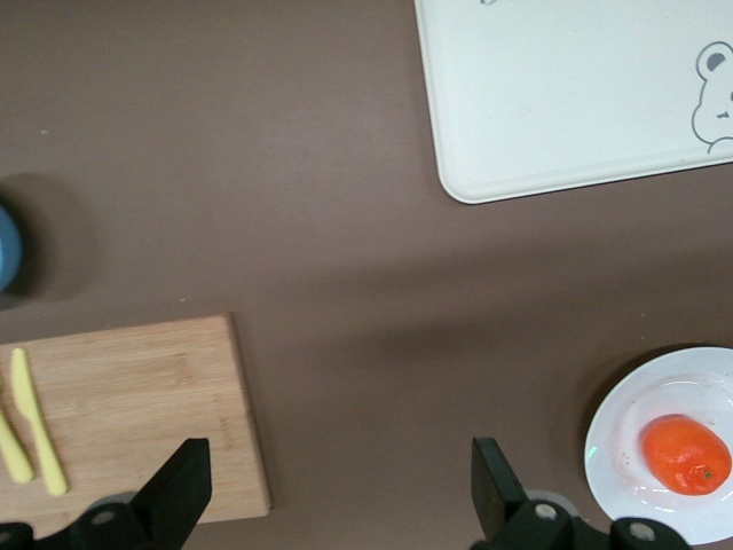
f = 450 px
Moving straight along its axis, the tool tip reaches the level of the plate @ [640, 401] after 30.0 centimeters.
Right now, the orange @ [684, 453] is 42.8 centimeters from the gripper tips.
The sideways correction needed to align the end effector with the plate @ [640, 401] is 29.9 centimeters to the right.
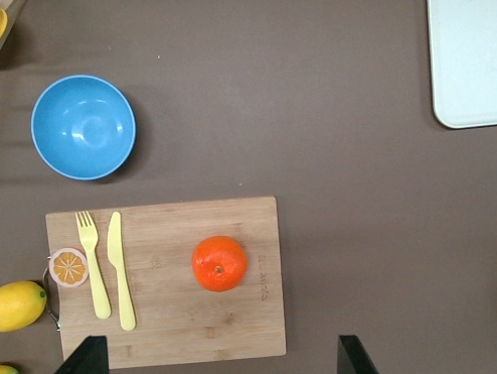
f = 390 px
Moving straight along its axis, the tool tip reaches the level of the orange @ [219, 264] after 33.7 centimeters.
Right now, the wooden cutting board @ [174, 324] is 43.7 centimeters from the gripper tips.
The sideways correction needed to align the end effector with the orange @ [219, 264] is 2.8 centimeters to the left.
